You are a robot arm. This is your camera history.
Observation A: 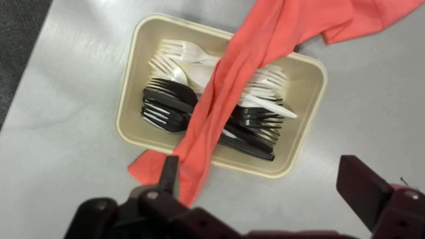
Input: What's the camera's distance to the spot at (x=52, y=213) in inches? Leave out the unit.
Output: 16.7
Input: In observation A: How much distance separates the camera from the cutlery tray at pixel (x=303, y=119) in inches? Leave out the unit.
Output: 14.9
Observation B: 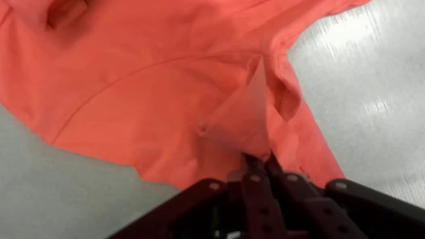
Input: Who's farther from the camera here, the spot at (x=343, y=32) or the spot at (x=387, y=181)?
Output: spot at (x=387, y=181)
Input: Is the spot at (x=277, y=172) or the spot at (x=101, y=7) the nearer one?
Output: spot at (x=277, y=172)
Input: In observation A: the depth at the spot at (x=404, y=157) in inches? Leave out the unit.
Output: 17.4
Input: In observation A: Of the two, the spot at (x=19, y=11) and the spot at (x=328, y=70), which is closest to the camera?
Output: spot at (x=328, y=70)
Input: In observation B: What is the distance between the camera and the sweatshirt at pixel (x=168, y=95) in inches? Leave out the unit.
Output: 8.6
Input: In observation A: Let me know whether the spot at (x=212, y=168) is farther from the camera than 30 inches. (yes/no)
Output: no
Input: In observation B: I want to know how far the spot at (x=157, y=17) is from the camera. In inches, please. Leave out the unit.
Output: 7.9
